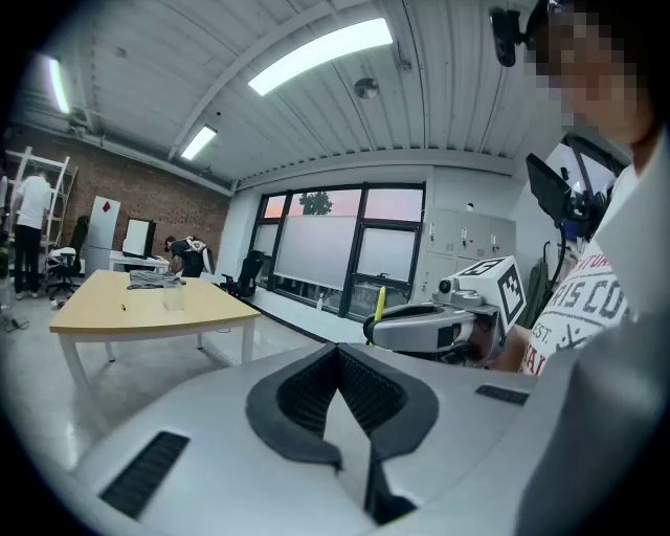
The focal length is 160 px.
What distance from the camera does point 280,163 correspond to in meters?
2.759

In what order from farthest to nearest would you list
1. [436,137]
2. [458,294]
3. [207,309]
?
1. [436,137]
2. [207,309]
3. [458,294]

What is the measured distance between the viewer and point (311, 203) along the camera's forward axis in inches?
118.37

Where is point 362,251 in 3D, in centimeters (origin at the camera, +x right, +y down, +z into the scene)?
(42.2, -25.7, 248.9)

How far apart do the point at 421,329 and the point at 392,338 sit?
0.026 meters

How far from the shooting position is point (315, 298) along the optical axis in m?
2.796

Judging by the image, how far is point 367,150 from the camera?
2.100 meters

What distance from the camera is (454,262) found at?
124.5cm

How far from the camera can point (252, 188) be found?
3.467 meters

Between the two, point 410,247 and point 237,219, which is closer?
point 410,247

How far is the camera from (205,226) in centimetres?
345.1

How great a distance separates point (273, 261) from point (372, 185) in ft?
8.021

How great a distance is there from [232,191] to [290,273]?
2.940 m

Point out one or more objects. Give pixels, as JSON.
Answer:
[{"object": "clear box", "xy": [174, 298]}]

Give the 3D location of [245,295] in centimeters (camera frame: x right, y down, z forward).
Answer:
(-165.6, 51.0, 263.5)

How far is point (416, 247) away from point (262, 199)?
145.69 inches

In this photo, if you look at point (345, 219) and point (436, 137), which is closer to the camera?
point (436, 137)

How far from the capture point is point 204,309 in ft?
2.417
